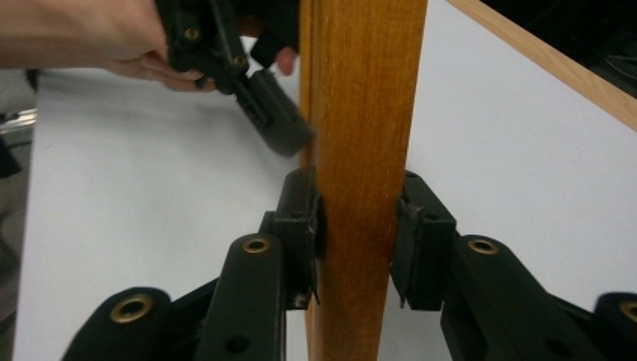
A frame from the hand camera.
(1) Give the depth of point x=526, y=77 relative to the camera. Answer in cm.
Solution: 35.6 cm
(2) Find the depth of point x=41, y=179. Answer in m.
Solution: 0.245 m
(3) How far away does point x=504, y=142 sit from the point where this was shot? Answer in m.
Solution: 0.291 m
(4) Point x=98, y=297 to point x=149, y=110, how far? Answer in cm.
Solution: 17.2 cm
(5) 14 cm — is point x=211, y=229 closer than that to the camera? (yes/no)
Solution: no
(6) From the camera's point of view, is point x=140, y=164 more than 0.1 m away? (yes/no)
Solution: yes
